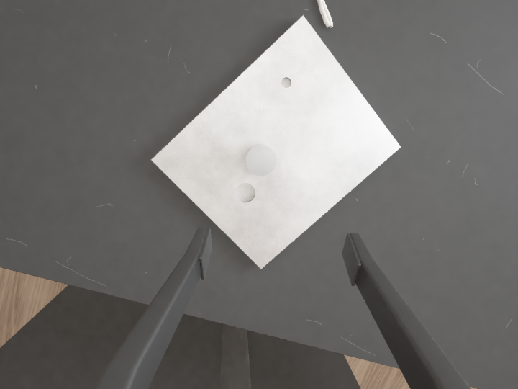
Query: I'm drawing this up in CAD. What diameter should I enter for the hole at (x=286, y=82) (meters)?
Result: 0.009
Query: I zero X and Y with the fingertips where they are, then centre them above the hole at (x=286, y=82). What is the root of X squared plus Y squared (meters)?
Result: 0.105
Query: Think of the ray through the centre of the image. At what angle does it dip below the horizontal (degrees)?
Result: 77
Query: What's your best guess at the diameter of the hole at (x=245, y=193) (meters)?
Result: 0.020
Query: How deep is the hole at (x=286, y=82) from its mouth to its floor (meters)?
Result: 0.005
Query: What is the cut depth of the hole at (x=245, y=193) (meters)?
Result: 0.005
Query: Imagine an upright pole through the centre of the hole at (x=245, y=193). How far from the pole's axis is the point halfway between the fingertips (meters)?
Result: 0.012
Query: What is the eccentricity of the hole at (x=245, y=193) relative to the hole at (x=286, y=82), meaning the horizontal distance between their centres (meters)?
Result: 0.110
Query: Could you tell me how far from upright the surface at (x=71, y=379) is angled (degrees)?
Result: 0
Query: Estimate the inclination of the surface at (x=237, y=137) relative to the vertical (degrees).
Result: 90
